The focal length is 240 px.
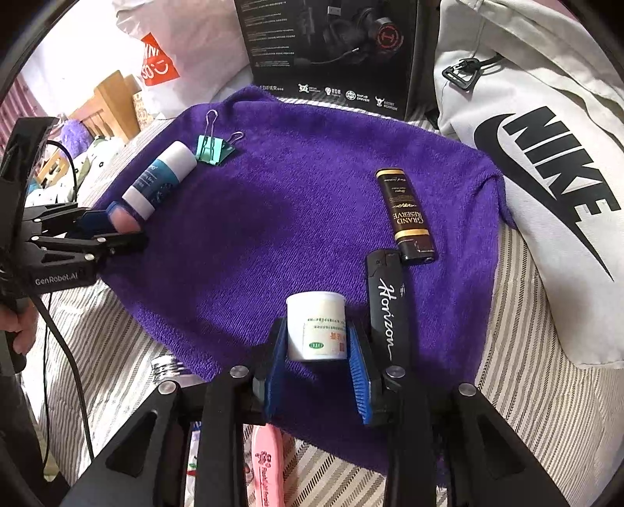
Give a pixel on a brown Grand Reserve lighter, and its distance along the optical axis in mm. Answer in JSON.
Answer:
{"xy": [405, 215], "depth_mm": 146}

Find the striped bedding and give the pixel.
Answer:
(526, 409)

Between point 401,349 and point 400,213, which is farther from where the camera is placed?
point 400,213

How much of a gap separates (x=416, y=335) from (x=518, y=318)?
0.09 metres

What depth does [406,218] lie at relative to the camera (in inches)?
5.69

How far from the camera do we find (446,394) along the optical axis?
6.7 cm

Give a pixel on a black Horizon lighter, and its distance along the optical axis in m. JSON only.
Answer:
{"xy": [387, 304], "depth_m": 0.121}

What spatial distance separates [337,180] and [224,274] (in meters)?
0.11

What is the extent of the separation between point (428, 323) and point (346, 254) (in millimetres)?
65

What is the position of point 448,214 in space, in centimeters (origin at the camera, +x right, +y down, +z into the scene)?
(9.3, -3.6, 15.0)

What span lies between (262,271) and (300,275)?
25mm

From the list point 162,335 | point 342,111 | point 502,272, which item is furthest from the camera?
point 342,111

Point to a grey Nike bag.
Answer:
(546, 175)

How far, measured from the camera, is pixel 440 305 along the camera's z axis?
0.415 feet

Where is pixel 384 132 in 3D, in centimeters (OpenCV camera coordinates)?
(5.4, -10.6, 16.5)

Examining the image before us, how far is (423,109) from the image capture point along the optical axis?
23.2 centimetres

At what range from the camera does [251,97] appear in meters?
0.20

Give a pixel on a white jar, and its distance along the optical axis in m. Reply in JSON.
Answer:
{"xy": [317, 327], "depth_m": 0.103}

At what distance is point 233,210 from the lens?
175mm

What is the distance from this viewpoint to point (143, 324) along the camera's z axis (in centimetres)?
10.5

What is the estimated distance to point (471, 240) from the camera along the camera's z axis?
0.12m

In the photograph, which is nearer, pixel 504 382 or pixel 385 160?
pixel 504 382
